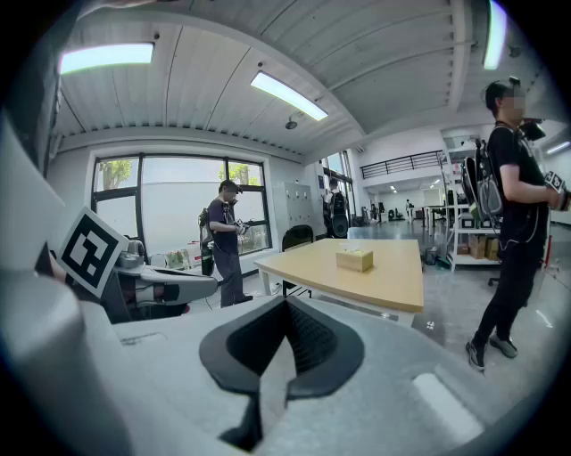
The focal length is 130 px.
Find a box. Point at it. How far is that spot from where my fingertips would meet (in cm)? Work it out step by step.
Where the fingertips would meet: at (279, 292), depth ~ 10.7 cm
Box: at (353, 259), depth ~ 59.1 cm
Ahead = object depth - fingertip depth = 59.1 - 10.7 = 48.4 cm
Right of the fingertips ~ 31.5 cm
Down from the fingertips ~ 8.9 cm
Straight-line distance = sqrt(ahead**2 + right**2 + down**2) = sqrt(48.4**2 + 31.5**2 + 8.9**2) = 58.4 cm
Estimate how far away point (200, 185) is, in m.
2.173
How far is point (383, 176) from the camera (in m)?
4.011
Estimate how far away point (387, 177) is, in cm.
390.7
